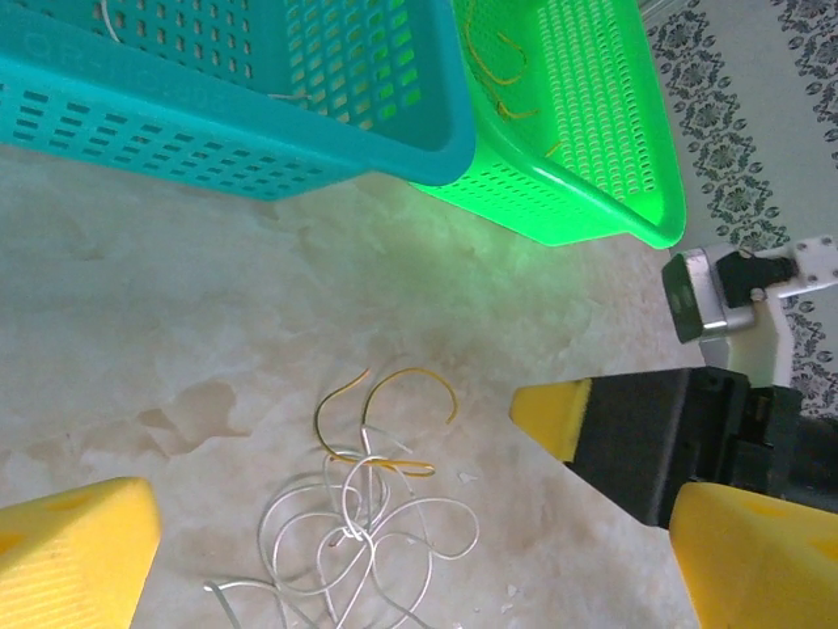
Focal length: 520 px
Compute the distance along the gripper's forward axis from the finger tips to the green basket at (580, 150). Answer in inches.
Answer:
about 16.1 in
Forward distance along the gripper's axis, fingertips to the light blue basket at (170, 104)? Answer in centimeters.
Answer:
about 7.0 cm
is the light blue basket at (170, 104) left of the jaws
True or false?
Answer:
true
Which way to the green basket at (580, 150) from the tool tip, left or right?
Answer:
right
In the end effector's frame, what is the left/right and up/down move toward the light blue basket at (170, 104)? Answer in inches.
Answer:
2.4 in to the left, 2.5 in up
